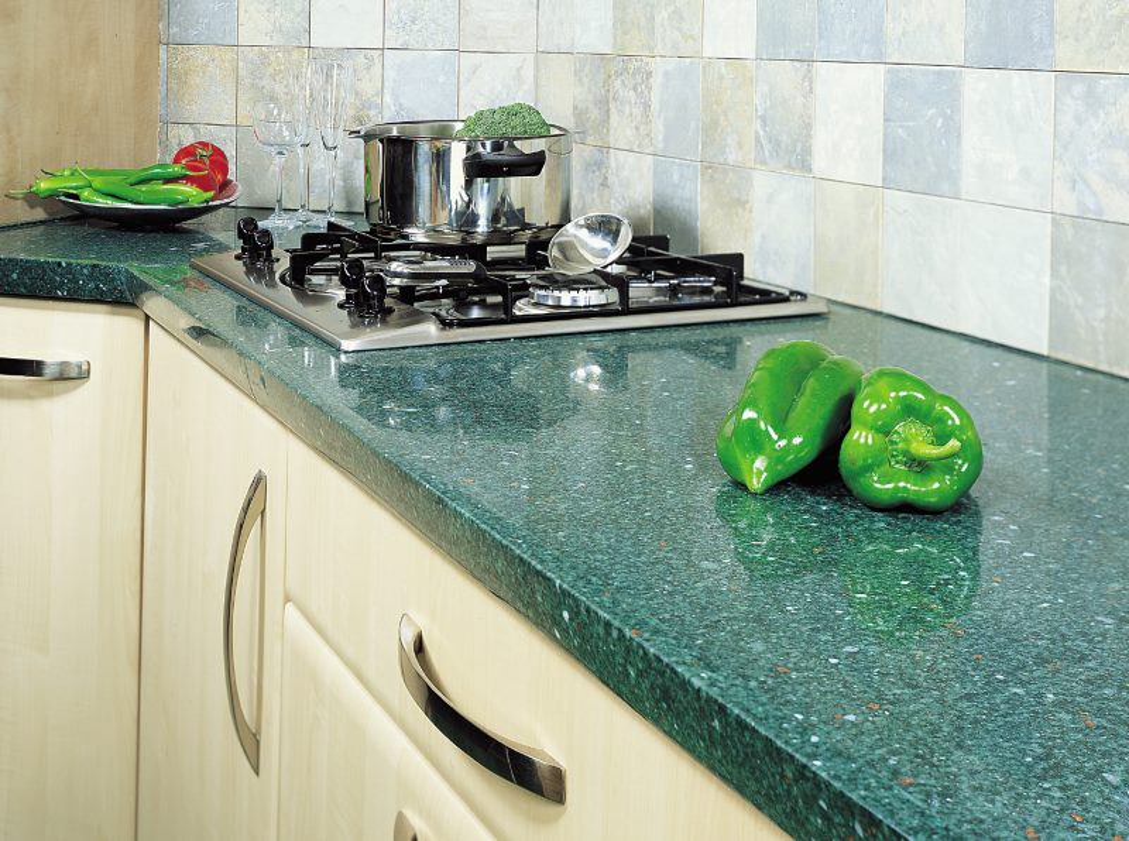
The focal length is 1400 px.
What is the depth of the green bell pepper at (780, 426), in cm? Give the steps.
Edge pixels: (827, 348), (747, 489)
Actual size ≈ 10.5 cm
Apparent size = √((827 - 747)² + (489 - 348)²) = 162 px
Depth = focal length · actual size / apparent size = 1400 · 10.5 / 162 = 90.7 cm
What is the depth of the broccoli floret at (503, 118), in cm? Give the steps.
Edge pixels: (456, 132), (551, 129)
Actual size ≈ 12.5 cm
Apparent size = √((551 - 456)² + (132 - 129)²) = 95 px
Depth = focal length · actual size / apparent size = 1400 · 12.5 / 95 = 184.2 cm
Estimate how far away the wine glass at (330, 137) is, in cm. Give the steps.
Edge pixels: (330, 60), (330, 216)
Actual size ≈ 25.5 cm
Apparent size = 216 - 60 = 156 px
Depth = focal length · actual size / apparent size = 1400 · 25.5 / 156 = 228.8 cm
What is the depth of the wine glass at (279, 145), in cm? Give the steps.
Edge pixels: (275, 103), (275, 225)
Actual size ≈ 19.0 cm
Apparent size = 225 - 103 = 122 px
Depth = focal length · actual size / apparent size = 1400 · 19.0 / 122 = 218.0 cm
